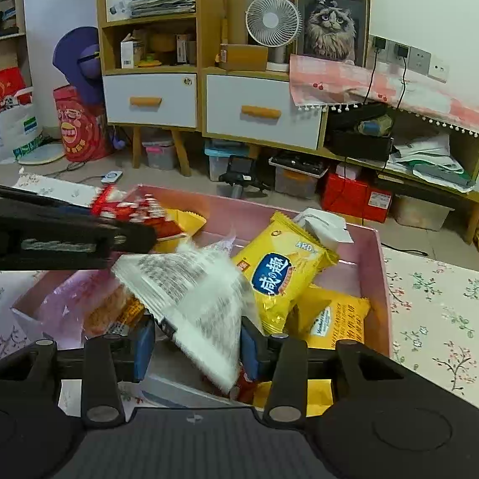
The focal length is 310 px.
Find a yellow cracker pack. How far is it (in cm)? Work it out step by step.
Location: (284, 259)
Endpoints: (243, 248), (300, 293)
Size in the image = √((300 - 243)² + (293 - 248)²) = 73 px
Actual size ≈ 5.0 cm
Distance from the camera = focal length · actual size / size in the image = 310 · 5.0 / 73 = 21.2 cm
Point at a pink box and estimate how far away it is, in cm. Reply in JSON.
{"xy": [358, 274], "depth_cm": 27.0}
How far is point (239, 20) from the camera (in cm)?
80.8
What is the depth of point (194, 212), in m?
0.319
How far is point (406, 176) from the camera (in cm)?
75.4
